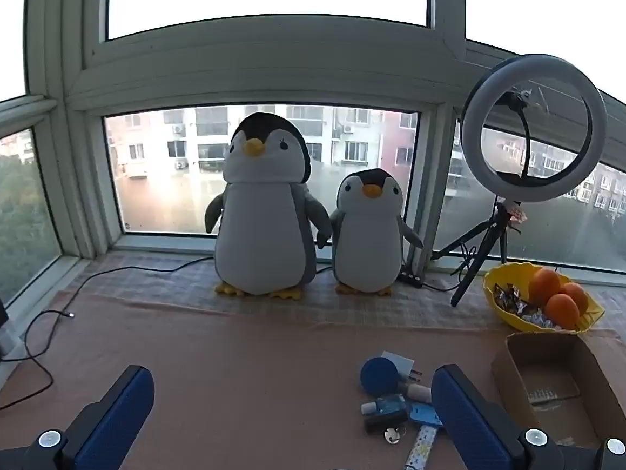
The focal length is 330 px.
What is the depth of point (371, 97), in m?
0.475
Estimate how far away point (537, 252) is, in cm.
62.6
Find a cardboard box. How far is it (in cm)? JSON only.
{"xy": [552, 385], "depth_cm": 37.1}
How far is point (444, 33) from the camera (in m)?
0.387
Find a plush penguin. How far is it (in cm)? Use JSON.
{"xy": [264, 246], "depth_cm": 53.1}
